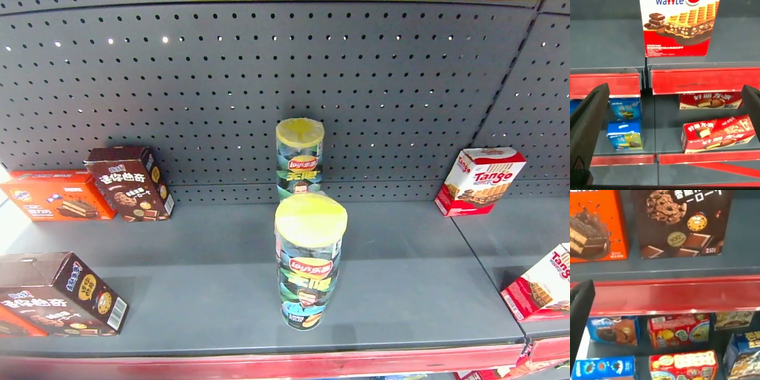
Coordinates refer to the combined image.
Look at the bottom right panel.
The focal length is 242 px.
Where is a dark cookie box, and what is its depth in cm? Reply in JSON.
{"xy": [683, 210], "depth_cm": 17.6}
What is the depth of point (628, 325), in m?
0.47
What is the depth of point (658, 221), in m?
0.18
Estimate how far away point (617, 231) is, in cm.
19.0
